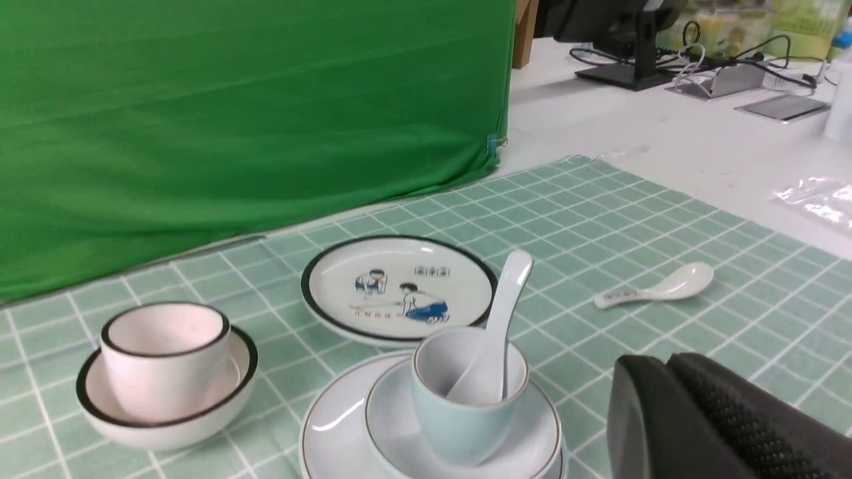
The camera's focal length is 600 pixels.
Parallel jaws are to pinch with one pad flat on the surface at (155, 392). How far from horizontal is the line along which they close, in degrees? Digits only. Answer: 2
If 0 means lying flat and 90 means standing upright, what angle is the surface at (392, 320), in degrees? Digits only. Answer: 2
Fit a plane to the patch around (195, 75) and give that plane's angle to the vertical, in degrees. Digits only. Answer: 3
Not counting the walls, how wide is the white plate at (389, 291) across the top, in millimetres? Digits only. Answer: 176
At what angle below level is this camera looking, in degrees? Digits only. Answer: 29
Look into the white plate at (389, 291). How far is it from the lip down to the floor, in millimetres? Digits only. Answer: 17
